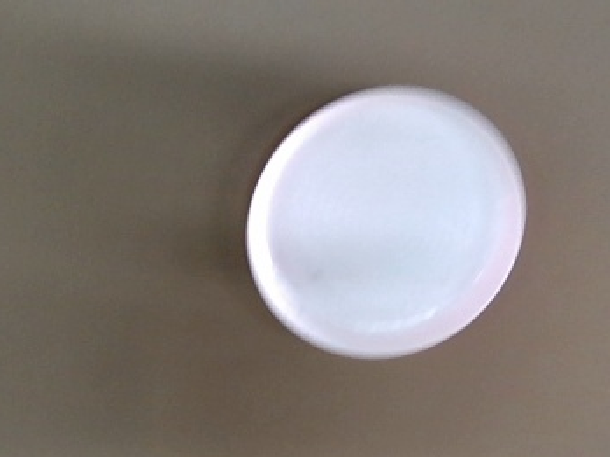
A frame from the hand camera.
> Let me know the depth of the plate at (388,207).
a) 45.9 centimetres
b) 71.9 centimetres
a
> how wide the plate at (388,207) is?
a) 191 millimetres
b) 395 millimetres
a
